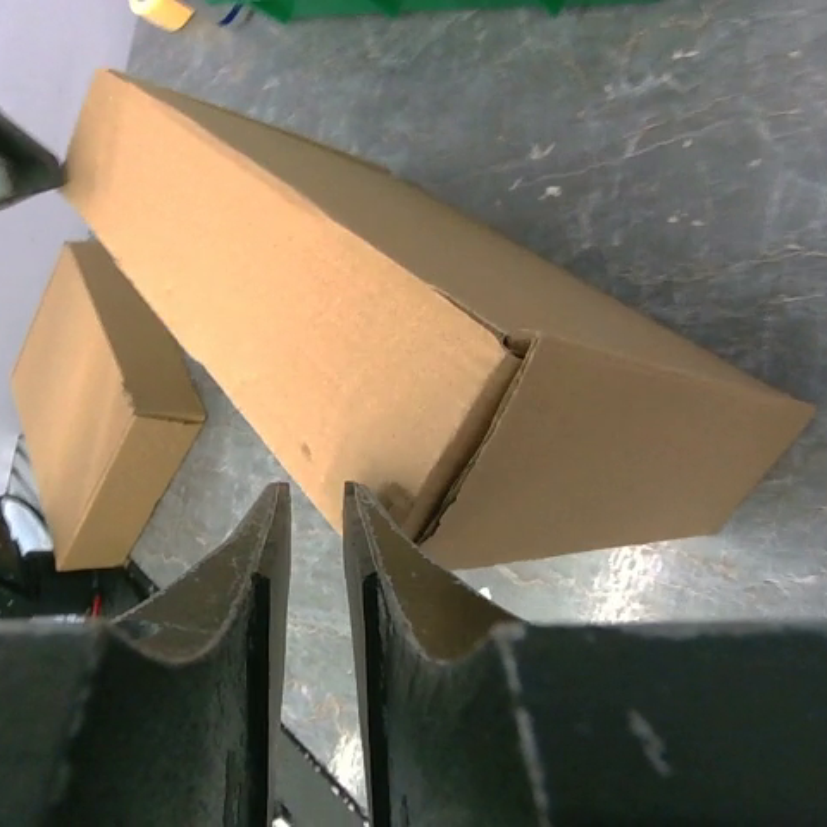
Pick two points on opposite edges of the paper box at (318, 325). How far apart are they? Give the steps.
Physical span ≈ 29.9 cm
Edge pixels: (66, 185), (694, 534)
Span in pixels = √((694 - 66)² + (534 - 185)²) = 718 px
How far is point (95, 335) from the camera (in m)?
0.577
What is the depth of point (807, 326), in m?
0.248
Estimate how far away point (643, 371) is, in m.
0.158
